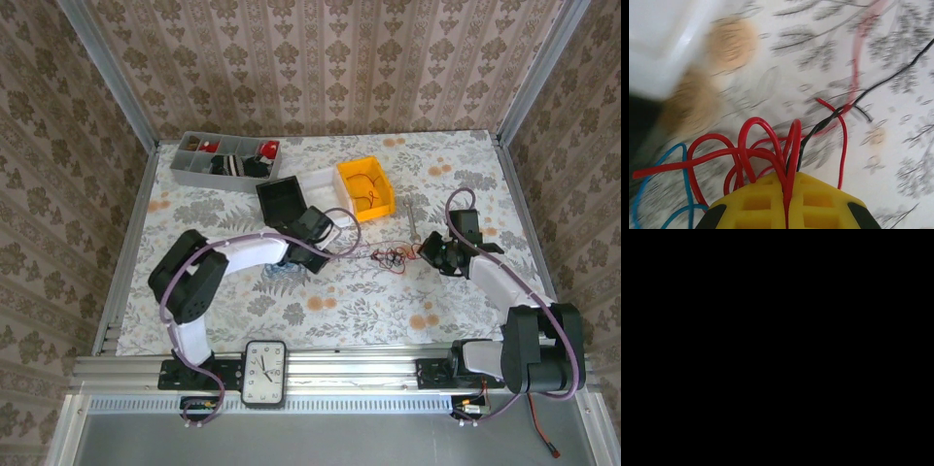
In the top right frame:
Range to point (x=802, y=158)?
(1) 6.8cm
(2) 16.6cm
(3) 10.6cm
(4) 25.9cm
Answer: 3
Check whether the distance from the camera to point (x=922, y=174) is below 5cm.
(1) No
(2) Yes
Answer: 1
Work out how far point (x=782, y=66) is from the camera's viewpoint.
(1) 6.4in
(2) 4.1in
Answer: 2
